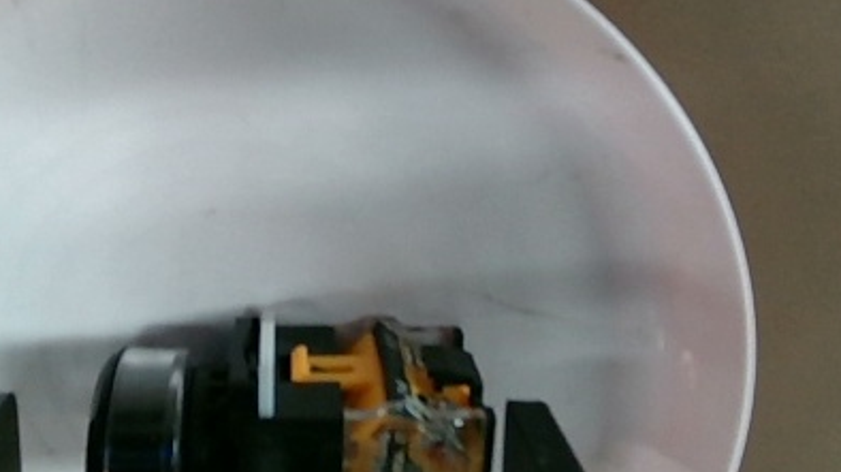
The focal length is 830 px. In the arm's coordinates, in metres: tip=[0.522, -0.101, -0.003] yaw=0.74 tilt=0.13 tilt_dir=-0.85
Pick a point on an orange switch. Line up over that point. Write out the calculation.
Orange switch: at (284, 441)
Spot straight below the gripper: (268, 419)
Error right in the picture ≈ 0.004 m
Error up in the picture ≈ 0.015 m (measured in the arm's xy plane; from this camera angle, the point appears below the landing spot)
Picture right, in the arm's axes = (cos(yaw), sin(yaw)) = (cos(0.74), sin(0.74)) = (0.738, 0.674)
Picture up, in the arm's axes = (-sin(yaw), cos(yaw)) = (-0.674, 0.738)
Move = error right × picture right + error up × picture up = 0.004 × (0.738, 0.674) + 0.015 × (-0.674, 0.738) = (-0.007, 0.014) m
Goal = tip + move = (0.522, -0.101) + (-0.007, 0.014) = (0.515, -0.087) m
Length of the move = √((-0.007)² + 0.014²) = 0.016 m
Lined up before moving (within 0.02 m)? 0.016 < 0.02, so yes
